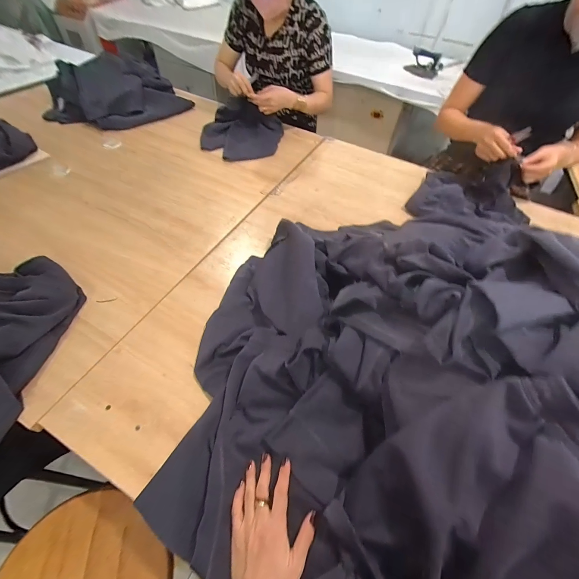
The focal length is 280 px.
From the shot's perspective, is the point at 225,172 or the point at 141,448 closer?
the point at 141,448

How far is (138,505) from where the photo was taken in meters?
0.40

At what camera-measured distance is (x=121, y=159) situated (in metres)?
0.89

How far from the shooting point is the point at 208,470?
1.361 ft

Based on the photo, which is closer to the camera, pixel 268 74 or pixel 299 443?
pixel 299 443

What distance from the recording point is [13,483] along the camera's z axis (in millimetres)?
552

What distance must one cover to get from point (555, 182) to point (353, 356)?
2179mm

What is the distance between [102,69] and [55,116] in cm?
23.5

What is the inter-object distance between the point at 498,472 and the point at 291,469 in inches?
9.98

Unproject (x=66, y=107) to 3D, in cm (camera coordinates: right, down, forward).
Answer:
(-78.4, -64.0, 98.4)

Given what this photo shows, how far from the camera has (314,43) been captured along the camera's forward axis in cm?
95.6

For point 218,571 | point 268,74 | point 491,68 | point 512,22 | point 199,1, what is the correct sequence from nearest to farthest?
point 218,571 → point 512,22 → point 491,68 → point 268,74 → point 199,1

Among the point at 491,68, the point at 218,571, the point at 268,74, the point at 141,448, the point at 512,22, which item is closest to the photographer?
the point at 218,571

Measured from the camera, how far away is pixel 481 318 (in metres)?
0.34

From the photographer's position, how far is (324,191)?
2.932ft

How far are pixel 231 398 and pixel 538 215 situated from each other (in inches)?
42.22

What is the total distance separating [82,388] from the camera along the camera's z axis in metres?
0.50

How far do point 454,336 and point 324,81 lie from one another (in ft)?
3.60

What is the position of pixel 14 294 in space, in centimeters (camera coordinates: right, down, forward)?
(-52.7, 1.0, 53.7)

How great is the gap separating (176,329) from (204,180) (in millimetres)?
511

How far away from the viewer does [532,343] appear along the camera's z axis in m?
0.33

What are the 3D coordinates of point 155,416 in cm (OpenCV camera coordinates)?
(-22.7, 21.6, 47.4)
